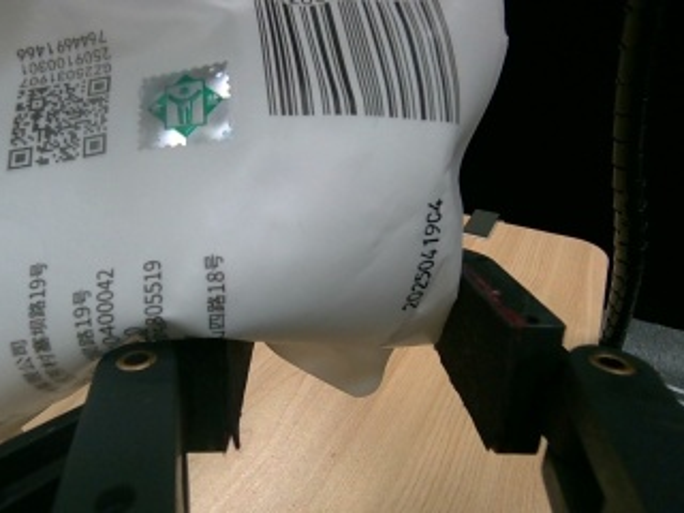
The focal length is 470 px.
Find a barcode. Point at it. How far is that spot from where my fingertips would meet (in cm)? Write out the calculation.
Where the fingertips would meet: at (339, 287), depth ≈ 11.4 cm
Barcode: at (358, 54), depth ≈ 7.4 cm
Forward = object depth - fingertip depth = 7.4 - 11.4 = -4.0 cm
Right of the fingertips ≈ 0.0 cm
Down from the fingertips ≈ -4.0 cm
Total distance = √(forward² + right² + down²) = √((-4.0)² + 0.0² + (-4.0)²) = 5.7 cm
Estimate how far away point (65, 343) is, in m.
0.073
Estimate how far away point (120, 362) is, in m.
0.069
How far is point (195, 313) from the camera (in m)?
0.072
